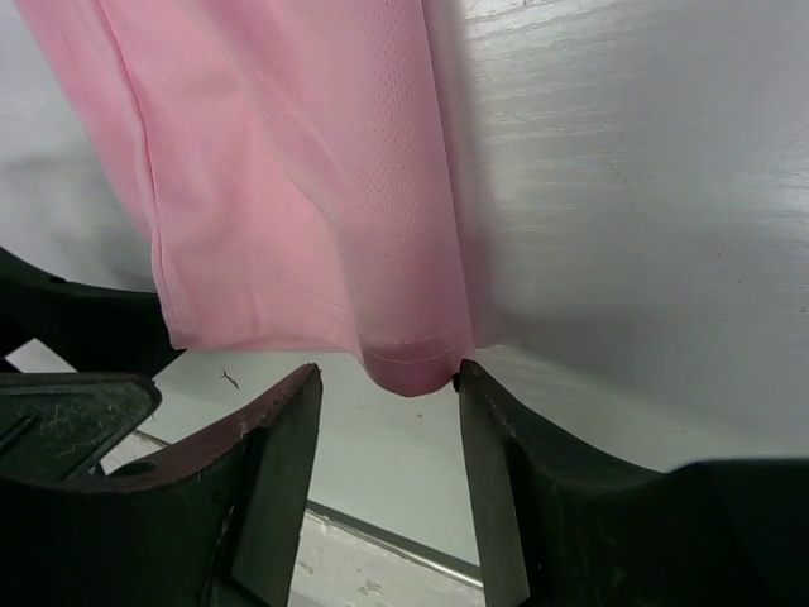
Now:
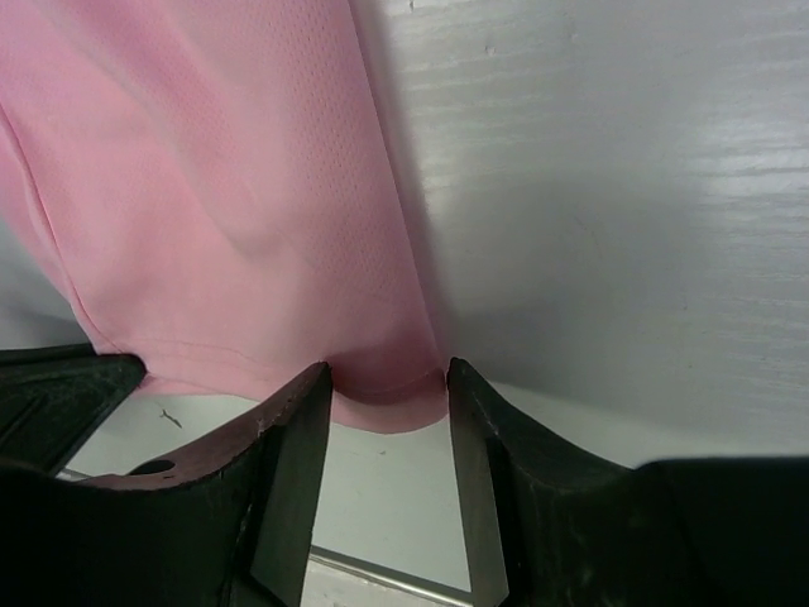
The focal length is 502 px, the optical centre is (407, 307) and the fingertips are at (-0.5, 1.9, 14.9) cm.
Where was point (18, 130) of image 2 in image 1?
[139, 95]
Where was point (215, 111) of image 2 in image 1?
[300, 75]
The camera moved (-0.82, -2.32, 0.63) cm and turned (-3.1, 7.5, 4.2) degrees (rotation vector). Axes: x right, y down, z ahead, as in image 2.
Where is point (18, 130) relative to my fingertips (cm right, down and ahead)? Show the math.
Same point in image 1: (139, 95)
Lens distortion: small
With the camera's turn undone = (139, 95) rotated by (3.1, -7.5, -4.2) degrees = (21, 67)
Shift in y = 67 - 130 = -63 px
Pixels from centre = 67 - 307 = -240 px
Depth = (focal length * move down - pixels from centre * move ahead) / shift = (502 * (-2.32) - (-240) * 0.63) / (-63) = (-1164.64 - (-151.2)) / (-63) = -1013.44 / (-63) = 16.1 cm
Right of the camera ~ -12.7 cm
Down from the camera ~ -5.7 cm
Offset = (right, down, depth) - fingertips = (-12.7, -5.7, 16.1) - (-0.5, 1.9, 14.9) = (-12.2, -7.6, 1.2) cm
Between the fingers? no
